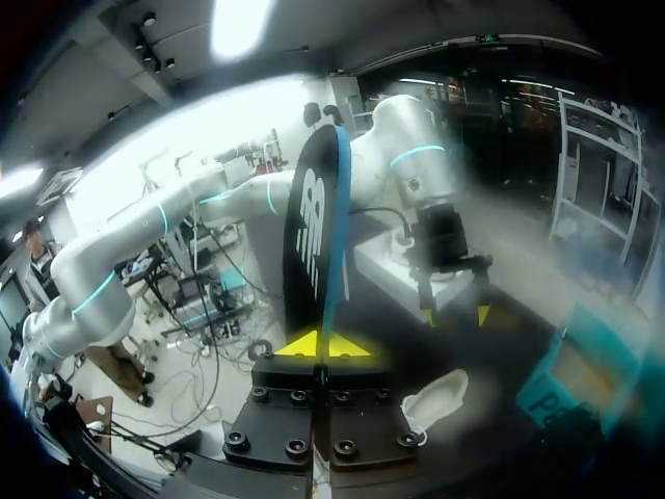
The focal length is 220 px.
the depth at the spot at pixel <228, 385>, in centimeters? 127 cm.
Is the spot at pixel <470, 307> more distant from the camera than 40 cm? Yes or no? Yes.
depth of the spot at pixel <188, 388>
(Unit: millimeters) 1240 mm.
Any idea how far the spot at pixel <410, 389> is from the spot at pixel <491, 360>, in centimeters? 24 cm.
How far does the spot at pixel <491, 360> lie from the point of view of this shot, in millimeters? 408 mm.
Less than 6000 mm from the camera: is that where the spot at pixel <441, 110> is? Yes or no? Yes.
